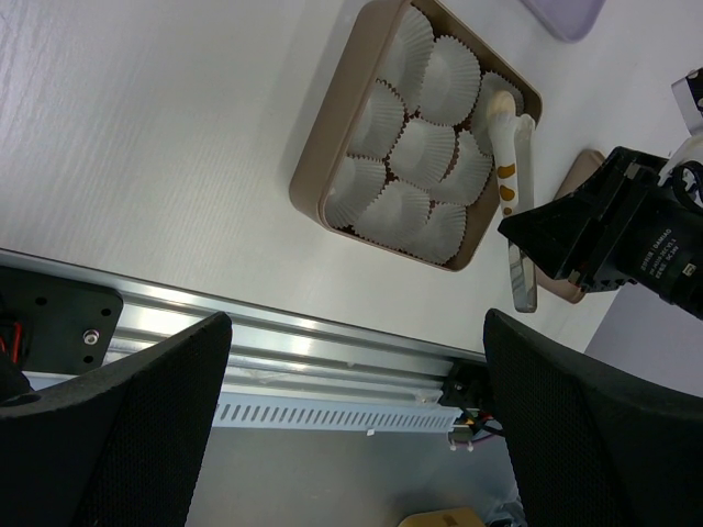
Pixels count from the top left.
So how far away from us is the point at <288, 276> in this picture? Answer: 39.1cm.
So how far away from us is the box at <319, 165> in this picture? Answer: 32.7cm.
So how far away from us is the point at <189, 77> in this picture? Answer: 29.0cm.
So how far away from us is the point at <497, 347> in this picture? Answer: 13.1cm.
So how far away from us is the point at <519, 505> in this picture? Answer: 81.9cm.
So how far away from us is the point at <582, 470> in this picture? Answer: 8.0cm.
